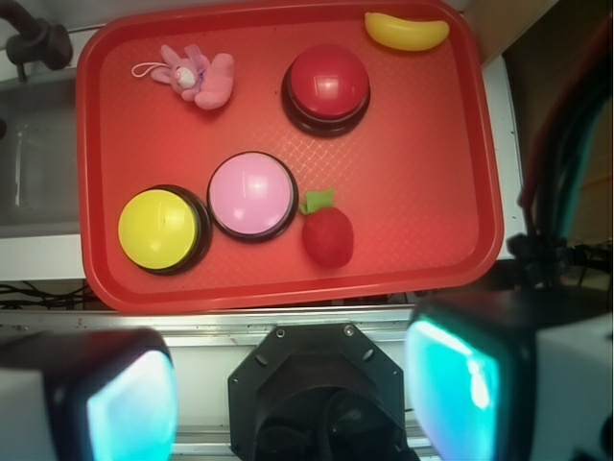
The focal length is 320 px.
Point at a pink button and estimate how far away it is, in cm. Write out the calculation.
Location: (251, 195)
Endpoints: (207, 196), (297, 196)
Span in the image = 297 - 207 = 90 px
True span ≈ 8.1 cm
Depth = focal length · true span / span in the image = 320 · 8.1 / 90 = 28.8 cm
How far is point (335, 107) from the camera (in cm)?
28.7
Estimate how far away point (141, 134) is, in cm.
30.7
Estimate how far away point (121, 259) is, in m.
0.297
